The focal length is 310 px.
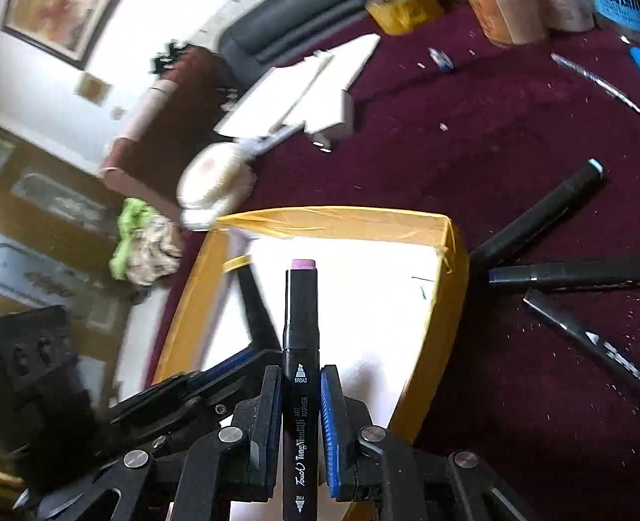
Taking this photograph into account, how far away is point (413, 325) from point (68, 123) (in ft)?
10.409

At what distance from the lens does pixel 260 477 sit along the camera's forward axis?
0.201 feet

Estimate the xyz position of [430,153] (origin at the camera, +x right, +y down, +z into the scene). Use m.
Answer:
(0.087, -0.086, 0.221)

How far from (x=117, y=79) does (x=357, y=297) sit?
7.903ft

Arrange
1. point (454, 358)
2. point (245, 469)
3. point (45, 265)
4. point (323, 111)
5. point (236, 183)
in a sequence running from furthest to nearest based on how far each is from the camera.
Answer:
point (45, 265) → point (236, 183) → point (323, 111) → point (454, 358) → point (245, 469)

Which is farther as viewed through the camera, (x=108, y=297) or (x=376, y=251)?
(x=108, y=297)

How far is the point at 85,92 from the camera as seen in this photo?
1.621 m

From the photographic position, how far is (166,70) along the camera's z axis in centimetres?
126.8

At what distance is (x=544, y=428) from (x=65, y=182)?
11.376 ft

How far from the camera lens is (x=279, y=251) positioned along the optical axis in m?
0.267

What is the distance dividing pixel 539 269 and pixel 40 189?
3.399 metres

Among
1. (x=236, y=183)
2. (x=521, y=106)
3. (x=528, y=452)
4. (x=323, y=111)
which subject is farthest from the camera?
(x=236, y=183)

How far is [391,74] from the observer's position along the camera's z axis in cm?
29.9

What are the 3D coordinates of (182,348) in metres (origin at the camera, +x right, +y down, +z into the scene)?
(-0.133, 0.083, 0.267)

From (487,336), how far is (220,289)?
242 millimetres

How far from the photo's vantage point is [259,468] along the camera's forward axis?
0.064 m

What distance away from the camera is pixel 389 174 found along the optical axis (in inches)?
9.38

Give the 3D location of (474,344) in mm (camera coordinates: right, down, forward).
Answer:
(84, 42, 147)

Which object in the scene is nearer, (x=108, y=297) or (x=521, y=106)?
(x=521, y=106)

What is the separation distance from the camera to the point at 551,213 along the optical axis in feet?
0.448

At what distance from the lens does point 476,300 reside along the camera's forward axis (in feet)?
0.514

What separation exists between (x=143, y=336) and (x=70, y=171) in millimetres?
1889
